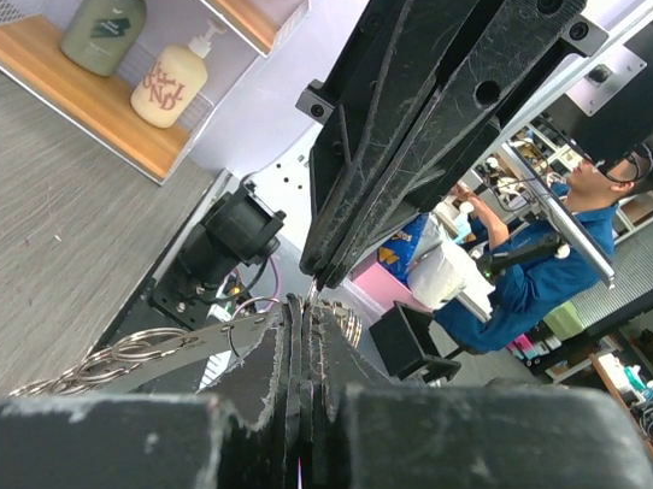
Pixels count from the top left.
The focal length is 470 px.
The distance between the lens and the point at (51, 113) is 615 mm.
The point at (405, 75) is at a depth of 154 mm.
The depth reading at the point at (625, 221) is 4485 mm.
